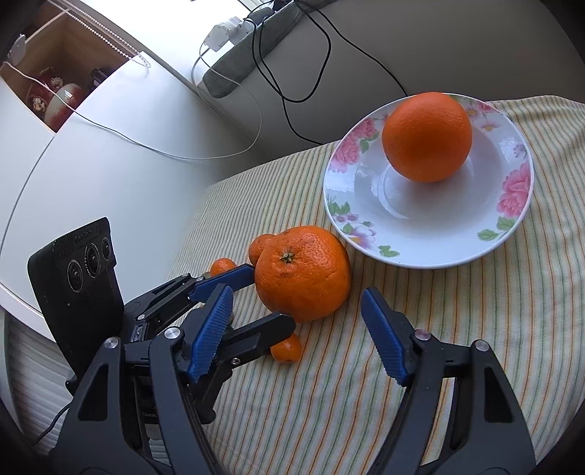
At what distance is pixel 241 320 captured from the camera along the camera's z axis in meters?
0.22

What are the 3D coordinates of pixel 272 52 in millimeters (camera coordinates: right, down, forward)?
(-41, -345, 333)

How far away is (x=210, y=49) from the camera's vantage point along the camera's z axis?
414 mm

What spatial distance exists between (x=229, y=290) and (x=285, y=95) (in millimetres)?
453

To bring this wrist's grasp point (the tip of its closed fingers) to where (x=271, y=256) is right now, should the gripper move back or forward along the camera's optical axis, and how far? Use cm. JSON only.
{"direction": "forward", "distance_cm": 2.7}

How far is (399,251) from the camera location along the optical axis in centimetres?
13.0

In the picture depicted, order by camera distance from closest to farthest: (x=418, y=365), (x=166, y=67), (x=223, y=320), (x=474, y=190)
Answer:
(x=418, y=365) → (x=223, y=320) → (x=474, y=190) → (x=166, y=67)

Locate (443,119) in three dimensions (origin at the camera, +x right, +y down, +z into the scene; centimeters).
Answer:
(9.7, -7.2, 10.9)

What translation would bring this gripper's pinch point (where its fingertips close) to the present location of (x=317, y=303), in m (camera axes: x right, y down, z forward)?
(0.014, 0.010, 0.010)

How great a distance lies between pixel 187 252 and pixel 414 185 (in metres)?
0.39

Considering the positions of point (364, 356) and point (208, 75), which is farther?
point (208, 75)

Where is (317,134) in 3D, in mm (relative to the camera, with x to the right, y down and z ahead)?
(57, -233, 508)

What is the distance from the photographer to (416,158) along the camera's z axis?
129 millimetres

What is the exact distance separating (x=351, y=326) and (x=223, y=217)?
0.28 meters

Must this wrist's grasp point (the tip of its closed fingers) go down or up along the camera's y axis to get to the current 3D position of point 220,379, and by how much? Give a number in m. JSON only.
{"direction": "down", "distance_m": 0.036}

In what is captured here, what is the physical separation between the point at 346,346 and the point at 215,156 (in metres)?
0.52

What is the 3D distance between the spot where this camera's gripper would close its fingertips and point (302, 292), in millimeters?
10

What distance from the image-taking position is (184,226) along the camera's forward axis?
18.01 inches

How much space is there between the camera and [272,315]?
0.11 metres

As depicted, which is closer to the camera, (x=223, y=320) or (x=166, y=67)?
(x=223, y=320)

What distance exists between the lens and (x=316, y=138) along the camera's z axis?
0.52m

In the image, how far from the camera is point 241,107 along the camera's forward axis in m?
0.48

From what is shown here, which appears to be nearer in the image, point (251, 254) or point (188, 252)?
point (251, 254)

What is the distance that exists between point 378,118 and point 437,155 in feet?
0.34

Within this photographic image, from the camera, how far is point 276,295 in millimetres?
144

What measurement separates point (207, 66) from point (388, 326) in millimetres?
638

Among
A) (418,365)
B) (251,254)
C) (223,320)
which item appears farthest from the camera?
(251,254)
